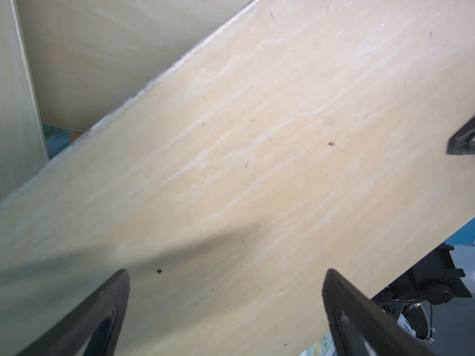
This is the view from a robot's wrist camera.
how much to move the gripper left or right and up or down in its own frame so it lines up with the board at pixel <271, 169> 3.2 centimeters to the right; 2.8 centimeters up
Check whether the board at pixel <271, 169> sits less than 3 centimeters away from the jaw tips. No
